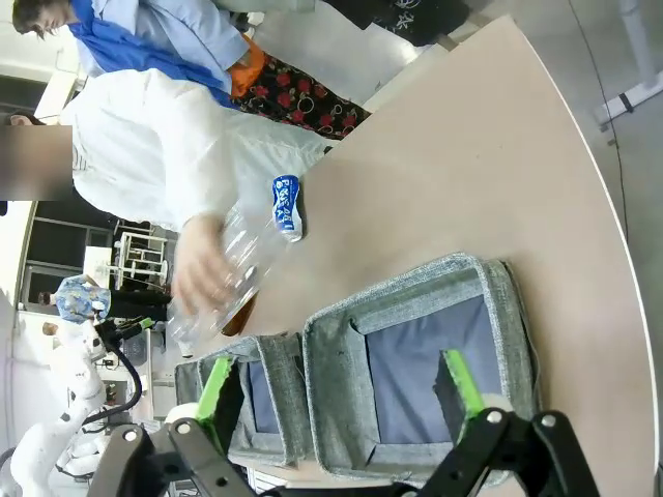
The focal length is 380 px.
farther from lens, the basket at (413, 284) or the point at (502, 478): the basket at (413, 284)
depth reading for the point at (487, 130): 414 millimetres
line length the basket at (413, 284) to the point at (487, 130): 211 millimetres
